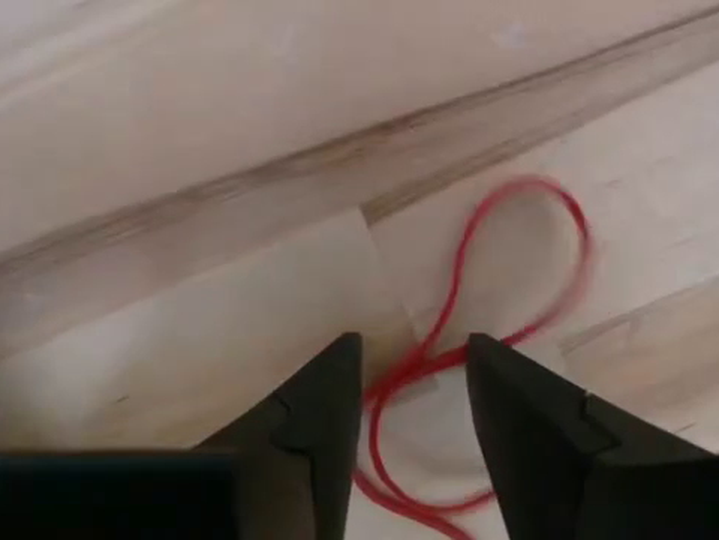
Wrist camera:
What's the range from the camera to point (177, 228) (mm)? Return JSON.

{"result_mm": 101}

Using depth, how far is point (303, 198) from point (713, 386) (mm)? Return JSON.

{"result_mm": 103}

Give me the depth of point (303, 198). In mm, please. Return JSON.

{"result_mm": 100}

